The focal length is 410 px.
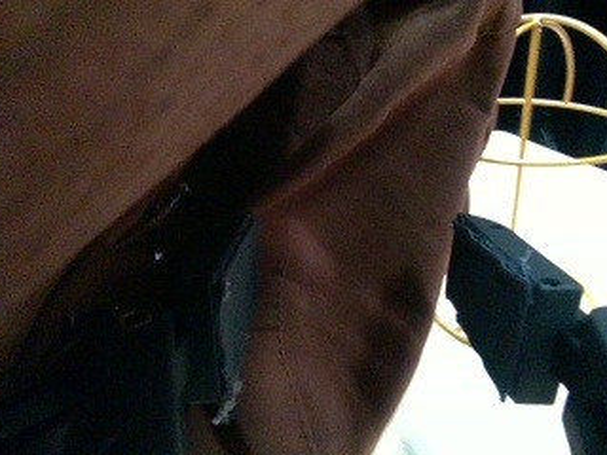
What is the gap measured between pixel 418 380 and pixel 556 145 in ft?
4.941

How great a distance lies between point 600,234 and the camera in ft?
1.584

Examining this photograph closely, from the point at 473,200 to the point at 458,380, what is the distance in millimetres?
321

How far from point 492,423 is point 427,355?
3.01 inches

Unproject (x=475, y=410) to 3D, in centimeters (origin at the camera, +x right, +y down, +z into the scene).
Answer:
(13.6, 14.5, 32.1)

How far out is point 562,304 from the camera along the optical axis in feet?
0.239

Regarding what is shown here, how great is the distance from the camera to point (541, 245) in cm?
48.1

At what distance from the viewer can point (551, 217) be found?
526 millimetres

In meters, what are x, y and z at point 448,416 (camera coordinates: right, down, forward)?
(0.114, 0.149, 0.320)

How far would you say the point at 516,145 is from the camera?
2.441ft

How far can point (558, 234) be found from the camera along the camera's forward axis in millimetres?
495

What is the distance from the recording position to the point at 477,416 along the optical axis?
0.317 m

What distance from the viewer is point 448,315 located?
0.407 meters

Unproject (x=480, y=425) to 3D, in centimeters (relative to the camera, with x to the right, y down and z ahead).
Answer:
(13.6, 15.2, 31.0)

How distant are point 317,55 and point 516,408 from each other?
312 millimetres

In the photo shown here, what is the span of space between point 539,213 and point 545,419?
31.3 cm

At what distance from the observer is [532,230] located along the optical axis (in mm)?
508
